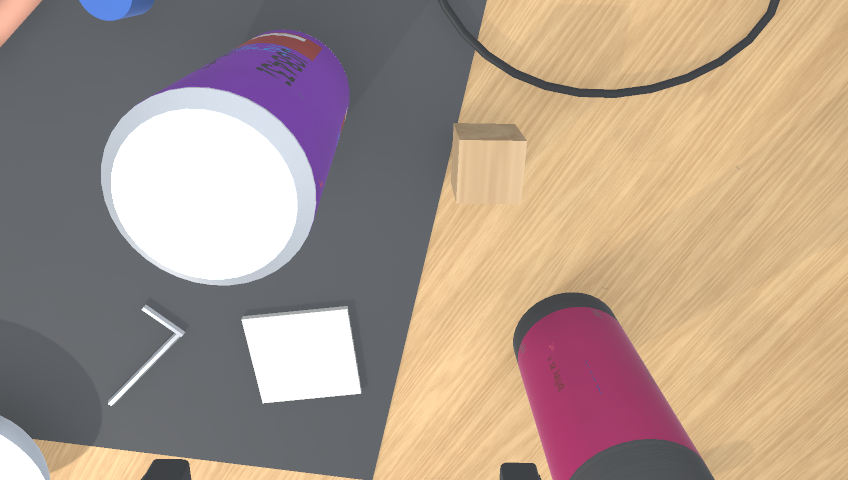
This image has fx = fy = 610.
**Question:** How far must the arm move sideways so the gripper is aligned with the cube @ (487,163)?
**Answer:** Right: 42 mm.

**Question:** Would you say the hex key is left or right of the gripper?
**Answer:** Left.

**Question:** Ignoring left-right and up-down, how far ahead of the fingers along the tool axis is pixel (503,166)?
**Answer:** 176 mm.

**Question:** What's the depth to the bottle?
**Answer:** 249 mm.

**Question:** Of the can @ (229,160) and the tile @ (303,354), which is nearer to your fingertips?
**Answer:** The can.

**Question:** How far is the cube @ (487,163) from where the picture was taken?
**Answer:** 260 mm.

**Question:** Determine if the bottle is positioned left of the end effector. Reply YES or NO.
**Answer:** NO.

